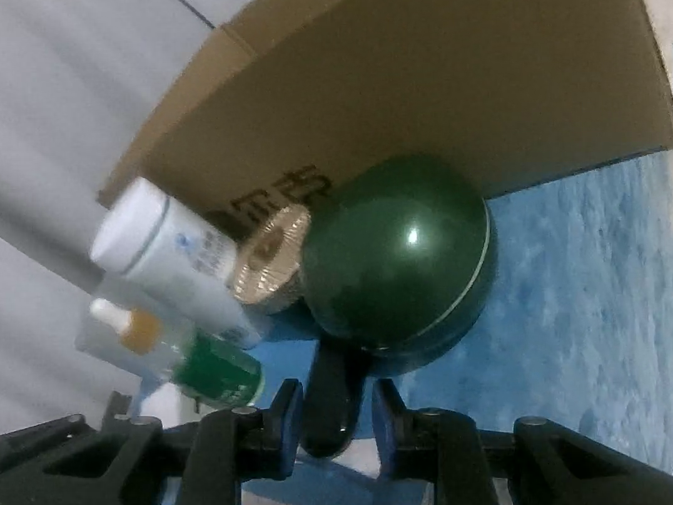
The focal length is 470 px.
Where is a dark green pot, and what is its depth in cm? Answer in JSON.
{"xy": [398, 262], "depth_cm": 15.6}
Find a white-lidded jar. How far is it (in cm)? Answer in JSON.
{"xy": [155, 243], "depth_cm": 21.4}
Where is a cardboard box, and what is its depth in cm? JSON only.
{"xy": [471, 22], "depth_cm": 13.5}
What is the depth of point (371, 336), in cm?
16.5
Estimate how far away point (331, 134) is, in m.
0.194
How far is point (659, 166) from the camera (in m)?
0.149
